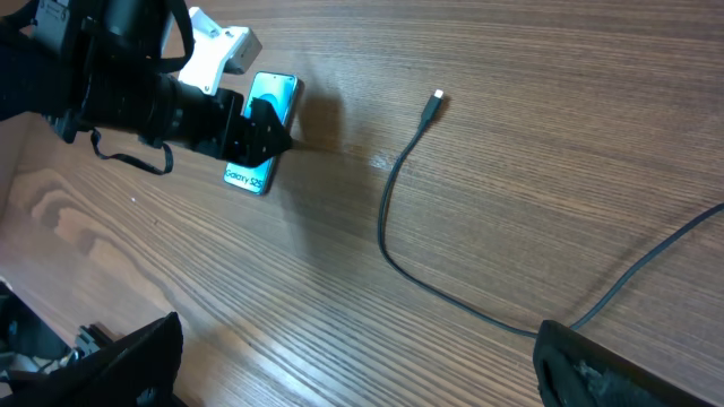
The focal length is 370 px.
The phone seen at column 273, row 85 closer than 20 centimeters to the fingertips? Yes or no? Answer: No
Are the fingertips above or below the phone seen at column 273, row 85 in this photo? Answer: Below
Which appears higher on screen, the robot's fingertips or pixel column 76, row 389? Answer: The robot's fingertips
